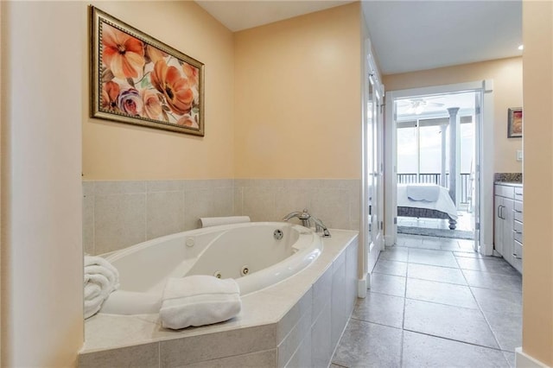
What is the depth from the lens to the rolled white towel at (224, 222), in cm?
217.2
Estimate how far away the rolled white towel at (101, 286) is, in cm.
92.8
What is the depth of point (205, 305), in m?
0.813
